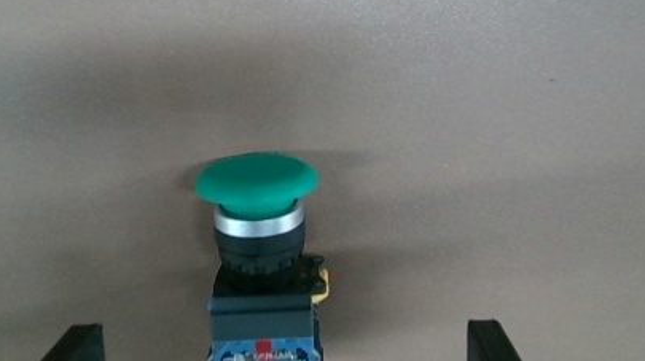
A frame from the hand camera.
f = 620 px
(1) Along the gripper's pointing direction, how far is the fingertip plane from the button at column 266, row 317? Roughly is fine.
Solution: 1 in.
